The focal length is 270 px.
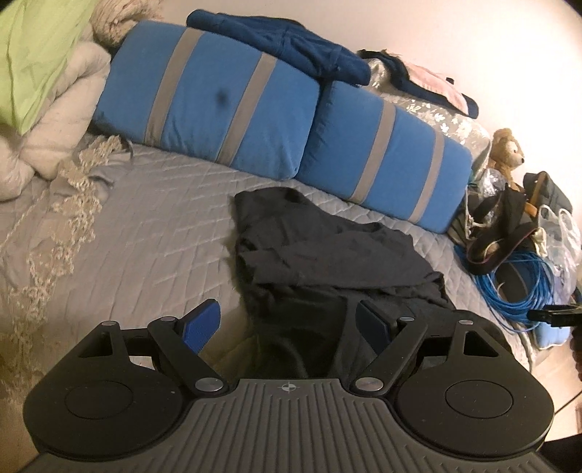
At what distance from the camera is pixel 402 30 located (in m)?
0.736

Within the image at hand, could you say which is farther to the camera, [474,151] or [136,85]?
[474,151]

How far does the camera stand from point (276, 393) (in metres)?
0.059

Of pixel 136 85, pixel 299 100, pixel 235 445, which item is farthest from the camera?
pixel 299 100

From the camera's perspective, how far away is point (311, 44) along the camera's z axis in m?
0.627

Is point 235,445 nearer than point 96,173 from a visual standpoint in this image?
Yes

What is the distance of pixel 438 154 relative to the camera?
0.730 m

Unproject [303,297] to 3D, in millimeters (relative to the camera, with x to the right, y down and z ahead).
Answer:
(19, 68, 338)

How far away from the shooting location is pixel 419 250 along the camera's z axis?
2.276 ft

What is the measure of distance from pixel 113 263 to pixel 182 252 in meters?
0.109

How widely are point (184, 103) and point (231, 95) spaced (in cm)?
11.4

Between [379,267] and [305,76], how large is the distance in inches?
21.04

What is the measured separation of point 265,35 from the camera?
586mm

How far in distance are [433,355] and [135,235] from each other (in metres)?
0.414

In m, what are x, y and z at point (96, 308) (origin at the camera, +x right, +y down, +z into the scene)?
(-0.232, 0.078, 0.260)

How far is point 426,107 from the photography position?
0.764 meters

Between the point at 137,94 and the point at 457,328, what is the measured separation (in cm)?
70.5

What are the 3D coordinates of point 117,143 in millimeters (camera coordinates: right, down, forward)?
(-410, -241, 523)

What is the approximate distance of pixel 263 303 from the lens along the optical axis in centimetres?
32.7

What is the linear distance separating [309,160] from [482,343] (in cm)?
68.6

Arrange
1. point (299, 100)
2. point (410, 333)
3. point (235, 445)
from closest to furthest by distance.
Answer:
point (235, 445) < point (410, 333) < point (299, 100)

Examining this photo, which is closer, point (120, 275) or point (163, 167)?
point (120, 275)

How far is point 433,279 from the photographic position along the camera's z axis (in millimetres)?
550
